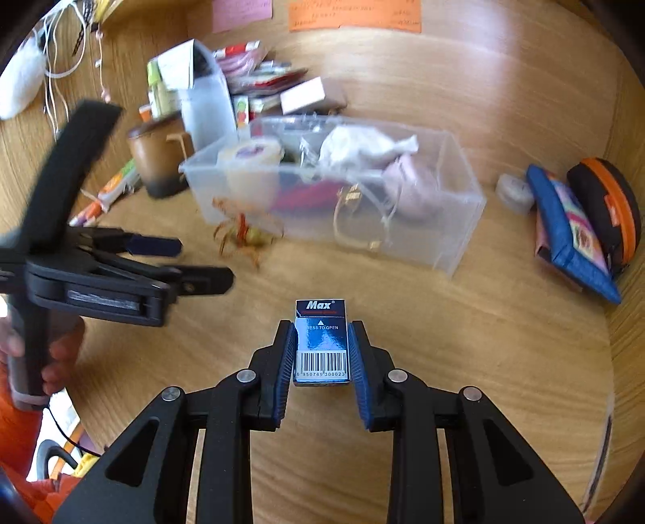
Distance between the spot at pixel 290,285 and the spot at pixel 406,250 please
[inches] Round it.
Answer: roughly 4 in
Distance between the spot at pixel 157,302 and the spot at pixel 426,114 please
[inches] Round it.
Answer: roughly 15 in
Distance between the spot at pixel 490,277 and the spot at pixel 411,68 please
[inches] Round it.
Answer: roughly 12 in
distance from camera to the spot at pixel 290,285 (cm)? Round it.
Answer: 19 cm.
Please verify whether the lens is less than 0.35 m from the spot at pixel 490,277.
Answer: yes
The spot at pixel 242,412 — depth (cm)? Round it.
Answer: Approximately 6 cm.
